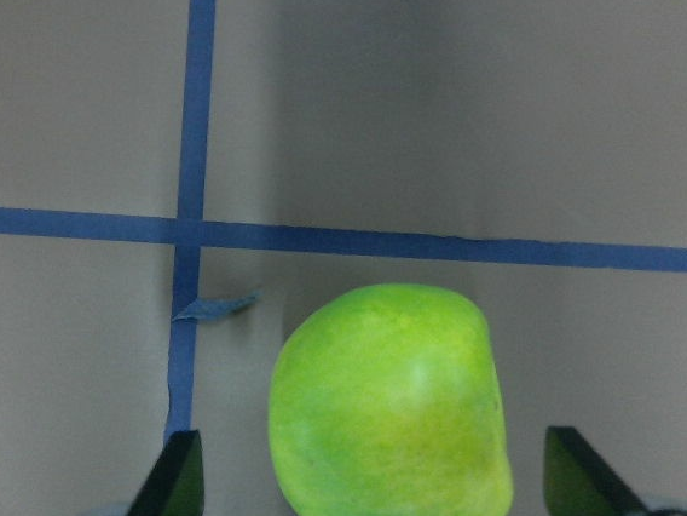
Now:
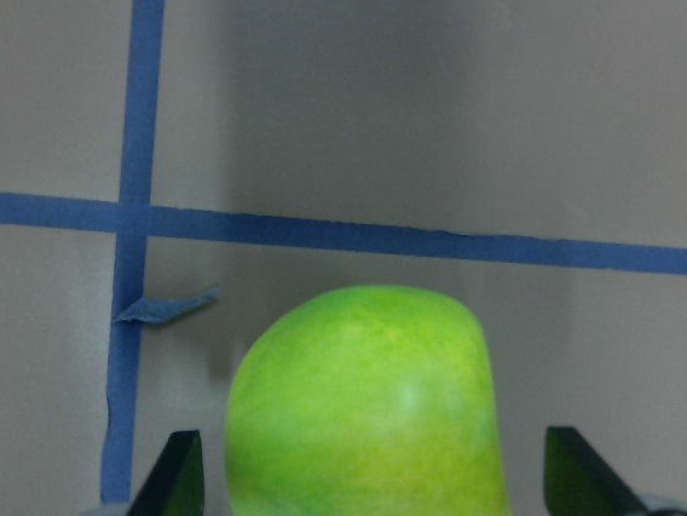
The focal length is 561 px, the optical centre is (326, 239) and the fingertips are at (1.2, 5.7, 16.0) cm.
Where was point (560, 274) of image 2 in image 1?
[562, 273]
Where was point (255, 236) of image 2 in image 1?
[293, 245]
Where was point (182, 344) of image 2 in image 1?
[231, 338]
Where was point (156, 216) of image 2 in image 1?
[208, 229]
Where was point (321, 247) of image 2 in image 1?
[348, 253]
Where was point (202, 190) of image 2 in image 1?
[247, 206]
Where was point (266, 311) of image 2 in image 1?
[303, 308]
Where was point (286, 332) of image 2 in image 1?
[317, 323]
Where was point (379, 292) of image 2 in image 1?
[395, 288]
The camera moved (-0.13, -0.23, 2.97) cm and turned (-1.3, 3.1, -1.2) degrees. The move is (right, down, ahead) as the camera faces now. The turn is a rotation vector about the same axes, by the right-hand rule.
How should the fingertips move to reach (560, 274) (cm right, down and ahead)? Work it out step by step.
Match in image 1: (562, 273)
Lens distortion: small
With the camera's turn undone = (562, 273) rotated by (1.3, -3.1, 1.2) degrees = (526, 264)
Parallax in x = 526 - 560 = -34 px
Pixels from centre = 526 - 326 = 200 px
Depth = (focal length * move right - pixels from centre * move ahead) / parallax = (561 * (-0.13) - 200 * 2.97) / (-34) = (-72.93 - 594) / (-34) = -666.93 / (-34) = 19.6 cm
Right of the camera = (x - centre x) * depth / focal length = (560 - 326) * 19.6 / 561 = 8.2 cm
Down from the camera = (y - centre y) * depth / focal length = (274 - 239) * 19.6 / 561 = 1.2 cm
From the fingertips = (right, down, depth) - fingertips = (8.2, 1.2, 19.6) - (1.2, 5.7, 16.0) = (7.0, -4.5, 3.6) cm
Would closing now pinch that exact spot? no
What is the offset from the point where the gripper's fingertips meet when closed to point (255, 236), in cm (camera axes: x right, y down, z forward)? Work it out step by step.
Match in image 1: (293, 245)
Lens distortion: small
With the camera's turn undone = (293, 245) rotated by (1.3, -3.1, 1.2) degrees = (262, 231)
Parallax in x = 262 - 255 = 7 px, too small to triangulate
Depth by eye ≈ 18.8 cm
Right of the camera = (x - centre x) * depth / focal length = (255 - 326) * 18.8 / 561 = -2.4 cm
Down from the camera = (y - centre y) * depth / focal length = (236 - 239) * 18.8 / 561 = -0.1 cm
From the fingertips = (right, down, depth) - fingertips = (-2.4, -0.1, 18.8) - (1.2, 5.7, 16.0) = (-3.6, -5.8, 2.8) cm
Would closing now pinch that exact spot? no
